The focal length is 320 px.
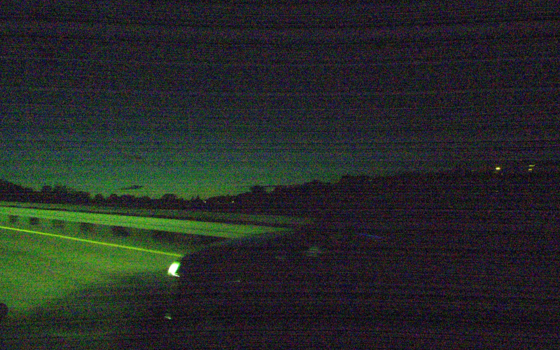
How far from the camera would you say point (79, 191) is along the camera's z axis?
71715 millimetres

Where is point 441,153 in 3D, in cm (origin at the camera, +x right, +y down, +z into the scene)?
(269, -34, 518)

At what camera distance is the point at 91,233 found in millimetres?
10233

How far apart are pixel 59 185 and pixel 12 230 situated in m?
69.0

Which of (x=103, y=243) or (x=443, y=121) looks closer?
(x=443, y=121)

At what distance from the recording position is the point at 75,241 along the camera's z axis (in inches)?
341

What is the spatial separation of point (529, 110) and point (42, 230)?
524 inches

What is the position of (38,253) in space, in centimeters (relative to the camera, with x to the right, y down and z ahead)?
(-545, 170, 724)

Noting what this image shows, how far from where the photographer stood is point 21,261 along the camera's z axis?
6488mm

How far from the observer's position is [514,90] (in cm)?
186

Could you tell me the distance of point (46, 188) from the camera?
67067 mm

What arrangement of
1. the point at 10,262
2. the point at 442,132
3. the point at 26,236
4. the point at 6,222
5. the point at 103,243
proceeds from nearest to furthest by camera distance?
the point at 442,132 < the point at 10,262 < the point at 103,243 < the point at 26,236 < the point at 6,222

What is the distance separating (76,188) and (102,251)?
7602 cm

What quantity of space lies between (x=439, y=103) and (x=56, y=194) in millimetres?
77493

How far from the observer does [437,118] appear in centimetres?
494

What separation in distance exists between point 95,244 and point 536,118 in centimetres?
922

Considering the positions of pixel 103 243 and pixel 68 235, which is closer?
pixel 103 243

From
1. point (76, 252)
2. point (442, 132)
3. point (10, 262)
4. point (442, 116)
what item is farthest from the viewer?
point (76, 252)

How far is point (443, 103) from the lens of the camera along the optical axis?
530cm

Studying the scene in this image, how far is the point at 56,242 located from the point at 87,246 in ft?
4.36

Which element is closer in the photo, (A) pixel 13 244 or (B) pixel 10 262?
(B) pixel 10 262

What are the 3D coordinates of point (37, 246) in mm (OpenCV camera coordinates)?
(-6043, 1732, 8012)

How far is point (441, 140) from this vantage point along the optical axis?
5.22m
